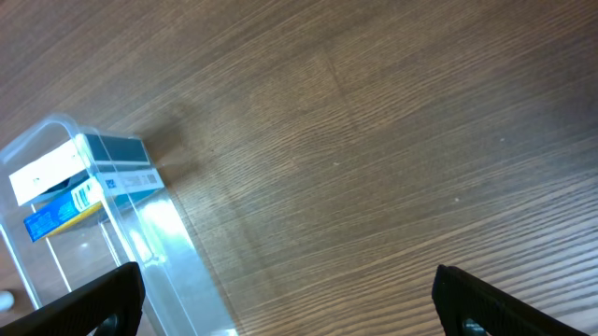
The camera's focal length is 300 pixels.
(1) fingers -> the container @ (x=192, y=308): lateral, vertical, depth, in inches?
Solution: left: 5.0, then down: 9.2, then forward: 7.3
